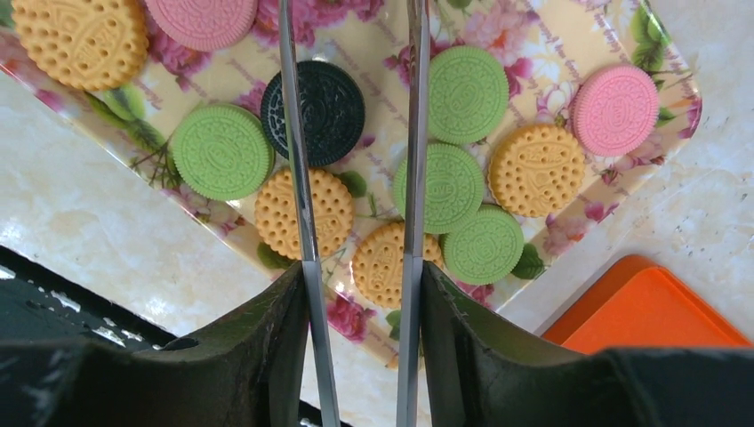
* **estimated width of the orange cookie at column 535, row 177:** 5 cm.
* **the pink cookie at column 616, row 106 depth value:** 19 cm.
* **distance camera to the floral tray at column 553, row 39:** 18 cm.
